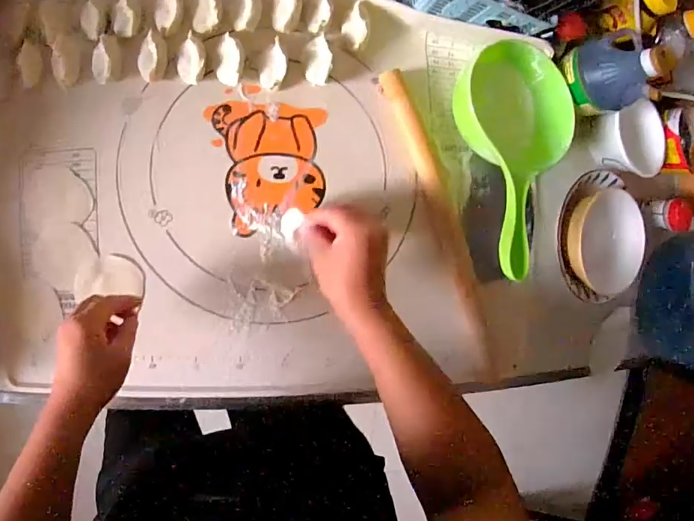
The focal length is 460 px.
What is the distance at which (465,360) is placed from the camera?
55.7cm

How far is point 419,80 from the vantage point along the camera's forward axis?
0.526 meters

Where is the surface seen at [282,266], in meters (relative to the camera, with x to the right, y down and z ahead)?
(-0.073, 0.007, 0.512)

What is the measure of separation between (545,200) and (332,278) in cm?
34.2

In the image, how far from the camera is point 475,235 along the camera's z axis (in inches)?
22.12

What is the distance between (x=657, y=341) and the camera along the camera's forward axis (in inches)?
25.19

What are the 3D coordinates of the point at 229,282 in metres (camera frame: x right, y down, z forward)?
(-0.131, 0.024, 0.500)

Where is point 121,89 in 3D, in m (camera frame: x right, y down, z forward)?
(-0.240, -0.197, 0.440)

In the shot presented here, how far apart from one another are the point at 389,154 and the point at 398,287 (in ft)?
0.503

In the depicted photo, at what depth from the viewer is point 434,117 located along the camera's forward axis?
530 millimetres

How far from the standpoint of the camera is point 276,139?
1.629ft

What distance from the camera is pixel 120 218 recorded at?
463 mm

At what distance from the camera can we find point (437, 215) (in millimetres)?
541

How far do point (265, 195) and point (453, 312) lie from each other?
10.34 inches

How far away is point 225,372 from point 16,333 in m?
0.267

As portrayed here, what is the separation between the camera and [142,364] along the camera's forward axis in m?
0.486

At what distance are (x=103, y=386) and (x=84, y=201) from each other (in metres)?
0.229
